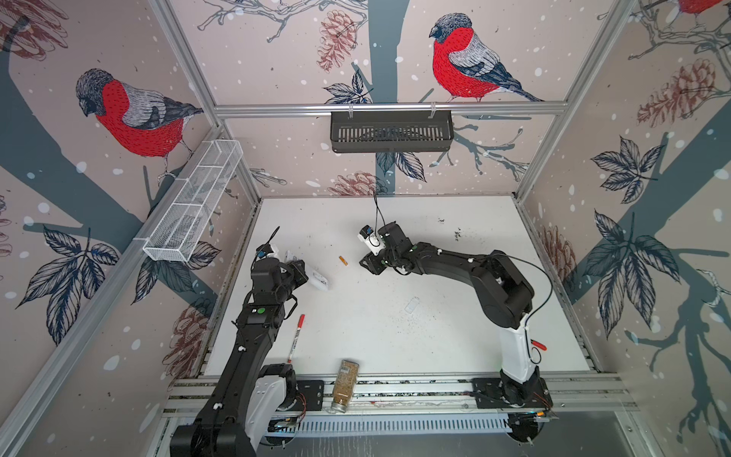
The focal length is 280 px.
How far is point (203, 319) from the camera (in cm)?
91.8
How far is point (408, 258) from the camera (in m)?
0.722
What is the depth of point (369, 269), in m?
0.894
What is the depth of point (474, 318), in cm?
88.2
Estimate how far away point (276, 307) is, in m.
0.605
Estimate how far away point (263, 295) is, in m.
0.623
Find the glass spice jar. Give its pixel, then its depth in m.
(345, 382), 0.728 m
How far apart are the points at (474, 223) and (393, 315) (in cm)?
51.9
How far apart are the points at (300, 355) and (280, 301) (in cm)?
28.8
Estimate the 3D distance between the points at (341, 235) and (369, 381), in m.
0.563
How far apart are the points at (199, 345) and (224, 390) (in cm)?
56.6
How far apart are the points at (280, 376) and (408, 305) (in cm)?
43.7
